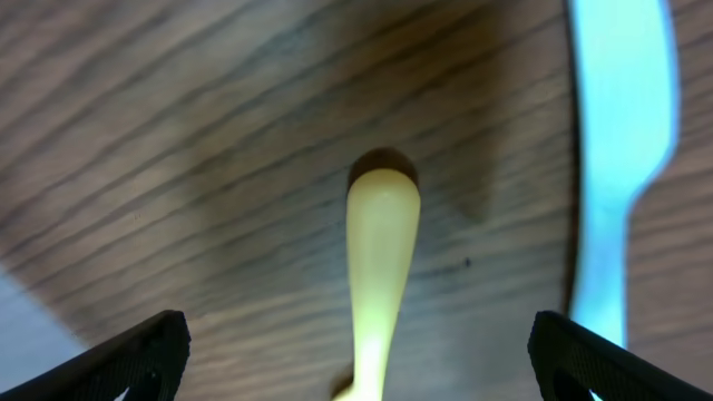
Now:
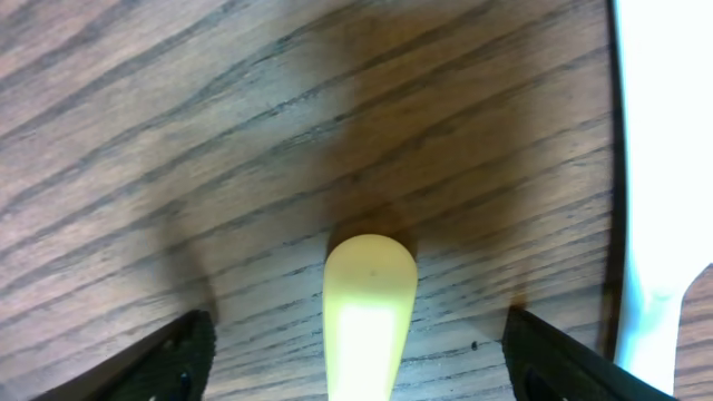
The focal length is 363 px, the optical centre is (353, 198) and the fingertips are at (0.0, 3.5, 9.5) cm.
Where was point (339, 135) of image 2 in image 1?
[354, 91]
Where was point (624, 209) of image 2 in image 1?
[578, 145]
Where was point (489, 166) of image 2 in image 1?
[479, 111]
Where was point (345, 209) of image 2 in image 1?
[362, 150]
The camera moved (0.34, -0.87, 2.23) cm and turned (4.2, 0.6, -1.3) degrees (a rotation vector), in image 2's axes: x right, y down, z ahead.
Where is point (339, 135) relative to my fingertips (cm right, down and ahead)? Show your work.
Same point in image 1: (354, 91)
Lens distortion: small
Without the rotation = (354, 91) rotated by (-4.2, -0.6, 1.3) degrees = (352, 119)
Shift in y = 119 - 135 = -16 px
Pixels from centre = 119 - 198 = -79 px
Depth = (focal length × move down - pixels from centre × move ahead) / shift = (363 × (-0.87) - (-79) × 2.23) / (-16) = (-315.81 - (-176.17)) / (-16) = -139.64 / (-16) = 8.7 cm
Right of the camera = (x - centre x) × depth / focal length = (339 - 353) × 8.7 / 363 = -0.3 cm
Down from the camera = (y - centre y) × depth / focal length = (135 - 198) × 8.7 / 363 = -1.5 cm
From the fingertips = (right, down, depth) - fingertips = (-0.3, -1.5, 8.7) - (0.0, 3.5, 9.5) = (-0.3, -5.0, -0.8) cm
Would closing now pinch that exact spot? no
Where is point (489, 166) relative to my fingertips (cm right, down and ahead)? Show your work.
Same point in image 1: (479, 111)
Lens distortion: small
Without the rotation = (479, 111) rotated by (-4.2, -0.6, 1.3) degrees = (475, 142)
Shift in y = 142 - 166 = -24 px
Pixels from centre = 142 - 198 = -56 px
Depth = (focal length × move down - pixels from centre × move ahead) / shift = (363 × (-0.87) - (-56) × 2.23) / (-24) = (-315.81 - (-124.88)) / (-24) = -190.93 / (-24) = 8.0 cm
Right of the camera = (x - centre x) × depth / focal length = (489 - 353) × 8.0 / 363 = 3.0 cm
Down from the camera = (y - centre y) × depth / focal length = (166 - 198) × 8.0 / 363 = -0.7 cm
From the fingertips = (right, down, depth) - fingertips = (3.0, -0.7, 8.0) - (0.0, 3.5, 9.5) = (3.0, -4.2, -1.5) cm
Would closing now pinch that exact spot? no
